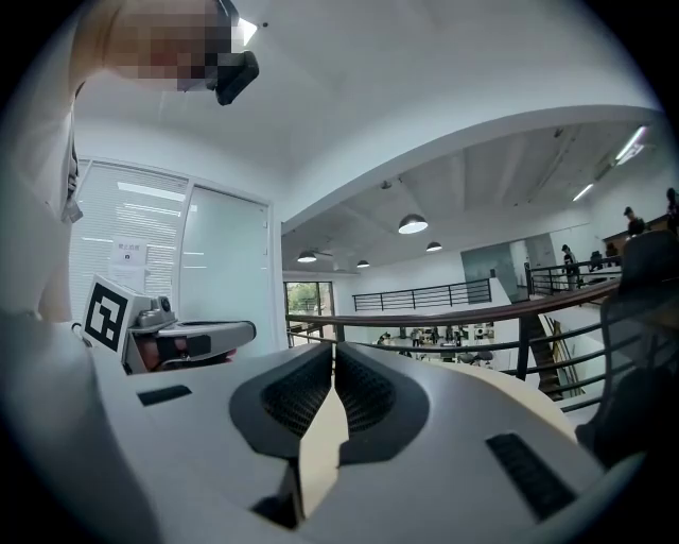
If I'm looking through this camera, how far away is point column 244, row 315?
148.0 cm.
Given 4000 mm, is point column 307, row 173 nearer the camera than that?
Yep.
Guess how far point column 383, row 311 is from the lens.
713.6 cm.
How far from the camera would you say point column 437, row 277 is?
602.9 cm.
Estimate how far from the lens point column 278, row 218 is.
193.6 cm.
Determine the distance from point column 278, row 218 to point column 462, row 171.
439.1 cm.
